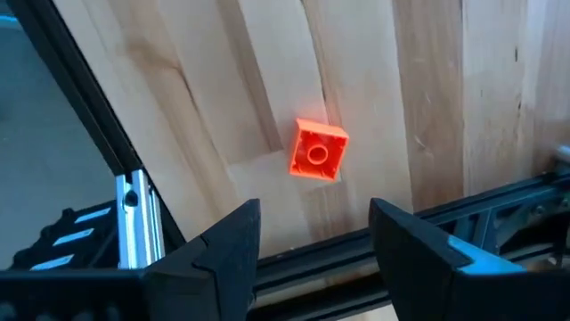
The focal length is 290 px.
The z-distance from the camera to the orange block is 187 mm.
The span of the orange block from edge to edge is 32 mm.
